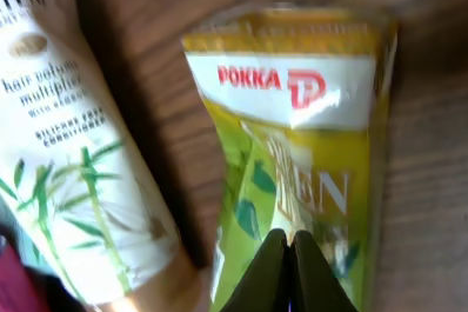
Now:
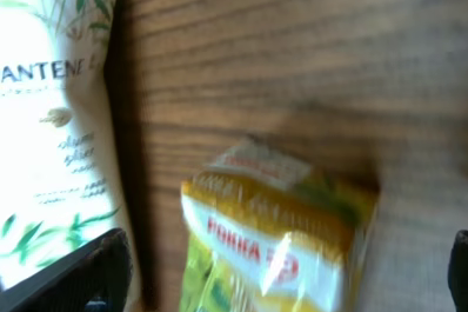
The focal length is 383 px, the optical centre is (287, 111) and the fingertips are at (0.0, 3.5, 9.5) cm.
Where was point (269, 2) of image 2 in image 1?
out of view
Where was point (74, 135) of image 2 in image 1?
[55, 63]
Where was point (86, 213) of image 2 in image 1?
[93, 146]
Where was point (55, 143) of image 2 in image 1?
[38, 72]
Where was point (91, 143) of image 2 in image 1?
[76, 71]
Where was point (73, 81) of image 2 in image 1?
[40, 10]
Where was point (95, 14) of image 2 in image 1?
out of view
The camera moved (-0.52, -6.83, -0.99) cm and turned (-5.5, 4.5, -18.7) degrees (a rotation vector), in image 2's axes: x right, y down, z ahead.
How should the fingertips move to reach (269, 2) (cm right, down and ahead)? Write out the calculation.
Same point in image 1: out of view, so can't triangulate
Depth ≈ 12.9 cm
Right of the camera = (x - centre x) * depth / focal length = (269 - 287) * 12.9 / 383 = -0.6 cm
Down from the camera = (y - centre y) * depth / focal length = (2 - 111) * 12.9 / 383 = -3.7 cm
From the fingertips = (right, down, depth) - fingertips = (-0.6, -3.7, 12.9) - (0.0, 3.5, 9.5) = (-0.6, -7.2, 3.4) cm
Between the fingers? no
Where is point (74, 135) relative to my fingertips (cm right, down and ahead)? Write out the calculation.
Same point in image 1: (55, 63)
Lens distortion: small
Without the rotation = (55, 63) rotated by (5.5, -4.5, 18.7) degrees = (42, -61)
Shift in y = -61 - 135 = -196 px
Pixels from centre = -61 - 111 = -172 px
Depth = (focal length * move down - pixels from centre * move ahead) / shift = (383 * (-6.83) - (-172) * (-0.99)) / (-196) = (-2615.89 - 170.28) / (-196) = -2786.17 / (-196) = 14.2 cm
Right of the camera = (x - centre x) * depth / focal length = (74 - 287) * 14.2 / 383 = -7.9 cm
Down from the camera = (y - centre y) * depth / focal length = (135 - 111) * 14.2 / 383 = 0.9 cm
From the fingertips = (right, down, depth) - fingertips = (-7.9, 0.9, 14.2) - (0.0, 3.5, 9.5) = (-7.9, -2.6, 4.7) cm
Between the fingers? no
